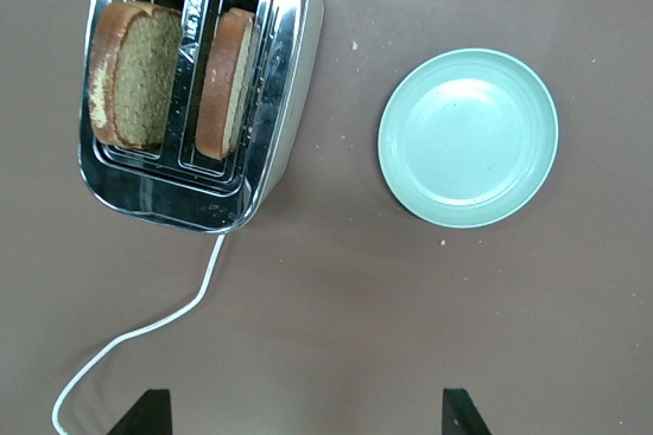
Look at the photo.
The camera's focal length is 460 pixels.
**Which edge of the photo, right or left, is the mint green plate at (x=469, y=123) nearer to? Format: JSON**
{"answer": "right"}

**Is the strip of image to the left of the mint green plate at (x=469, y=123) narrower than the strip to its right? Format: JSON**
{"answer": "no"}

